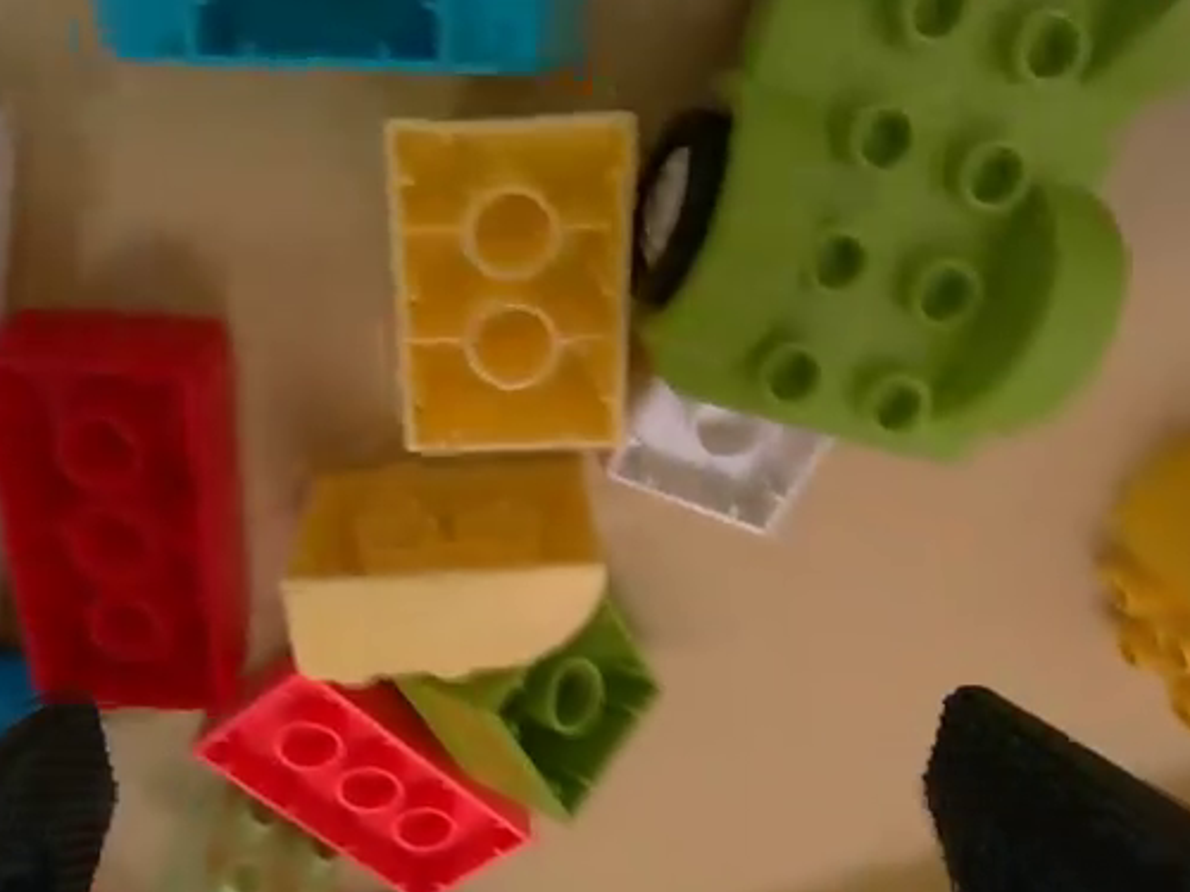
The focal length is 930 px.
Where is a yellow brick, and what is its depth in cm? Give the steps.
Pixel: (512, 360)
Opposite edges: (510, 119), (516, 449)
Span in pixels = sqrt((516 - 510)^2 + (449 - 119)^2) = 330 px
Actual span: about 4.8 cm
Distance from the camera = focal length * actual span / span in pixels = 930 * 4.8 / 330 = 13.5 cm
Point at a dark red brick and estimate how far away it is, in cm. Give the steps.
Pixel: (113, 510)
Opposite edges: (100, 313), (130, 707)
Span in pixels = sqrt((130 - 100)^2 + (707 - 313)^2) = 395 px
Actual span: about 6.7 cm
Distance from the camera = focal length * actual span / span in pixels = 930 * 6.7 / 395 = 15.8 cm
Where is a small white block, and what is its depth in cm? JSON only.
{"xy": [717, 455], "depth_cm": 15.7}
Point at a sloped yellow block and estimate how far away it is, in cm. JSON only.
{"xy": [448, 574], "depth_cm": 14.2}
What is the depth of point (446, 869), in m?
0.199
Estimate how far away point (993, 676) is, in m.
0.197
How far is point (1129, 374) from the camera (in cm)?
16.6
